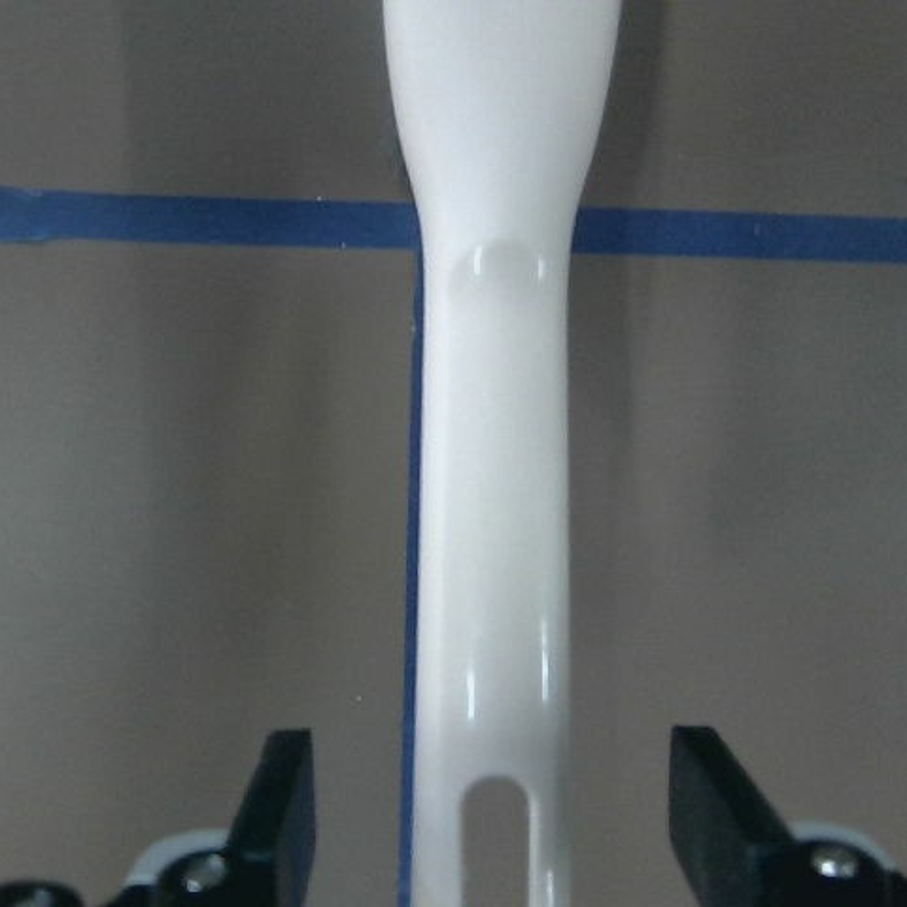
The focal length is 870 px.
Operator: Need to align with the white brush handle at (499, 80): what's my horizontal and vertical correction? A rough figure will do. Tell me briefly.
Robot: 0.00 m to the right and 0.12 m up, roughly.
